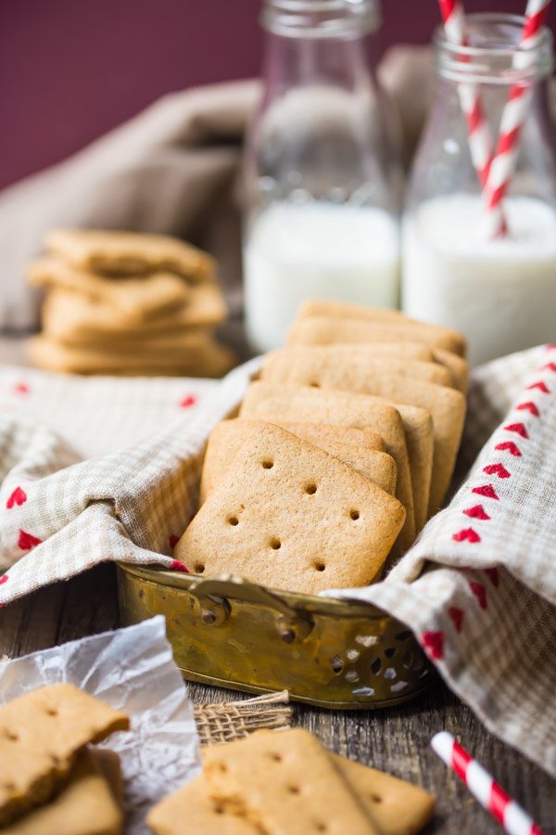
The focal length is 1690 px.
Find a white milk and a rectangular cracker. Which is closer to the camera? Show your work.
White milk: at (316, 263), depth ≈ 72.1 cm
Rectangular cracker: at (291, 520), depth ≈ 52.5 cm
Comparison: 52.5 < 72.1
Closer to the camera: rectangular cracker
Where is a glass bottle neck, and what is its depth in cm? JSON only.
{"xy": [315, 63], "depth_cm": 72.4}
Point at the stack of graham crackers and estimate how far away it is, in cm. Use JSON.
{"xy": [333, 451], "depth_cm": 54.1}
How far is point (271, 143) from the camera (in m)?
0.75
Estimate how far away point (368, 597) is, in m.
0.49
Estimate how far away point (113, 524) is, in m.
0.53
